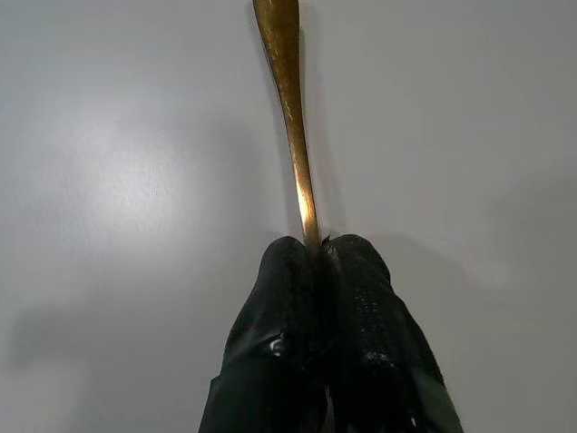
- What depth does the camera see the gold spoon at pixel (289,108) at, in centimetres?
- around 11.4cm
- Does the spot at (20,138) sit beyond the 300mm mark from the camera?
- no
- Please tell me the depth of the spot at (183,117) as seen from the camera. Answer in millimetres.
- around 116mm
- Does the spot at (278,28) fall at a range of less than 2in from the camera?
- no
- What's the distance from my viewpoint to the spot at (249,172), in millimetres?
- around 114mm
